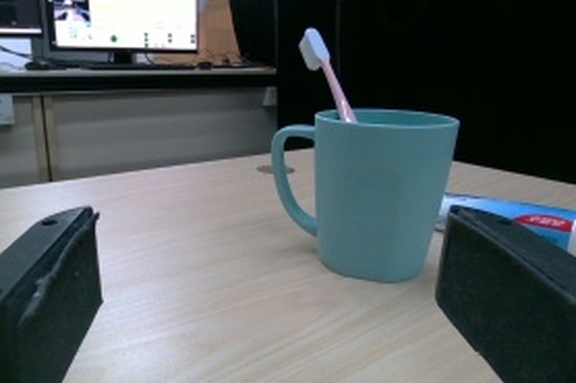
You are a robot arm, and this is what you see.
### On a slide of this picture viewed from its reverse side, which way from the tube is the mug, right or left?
right

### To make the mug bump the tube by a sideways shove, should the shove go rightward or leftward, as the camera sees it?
rightward

